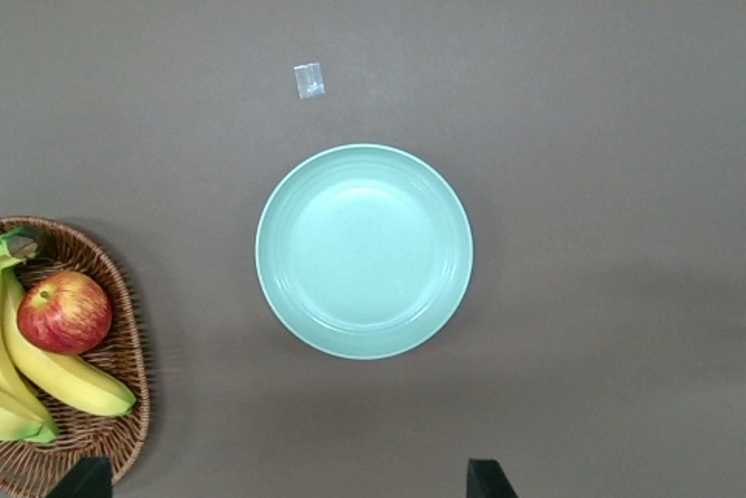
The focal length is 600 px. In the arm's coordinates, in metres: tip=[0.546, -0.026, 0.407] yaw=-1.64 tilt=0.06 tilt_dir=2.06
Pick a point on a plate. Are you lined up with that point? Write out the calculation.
Plate: pixel (363, 238)
Where the gripper would land: (341, 257)
Error right in the image ≈ 0.022 m
Error up in the image ≈ 0.019 m
Image right, in the arm's axes = (cos(yaw), sin(yaw)) = (cos(-1.64), sin(-1.64)) = (-0.069, -0.998)
Image up, in the arm's axes = (-sin(yaw), cos(yaw)) = (0.998, -0.069)
Move = error right · image right + error up · image up = 0.022 · (-0.069, -0.998) + 0.019 · (0.998, -0.069) = (0.017, -0.023) m
Goal = tip + move = (0.546, -0.026) + (0.017, -0.023) = (0.563, -0.049) m
Distance to move = √(0.017² + (-0.023)²) = 0.029 m
Lined up (within 0.02 m)? 0.029 ≥ 0.02, so no
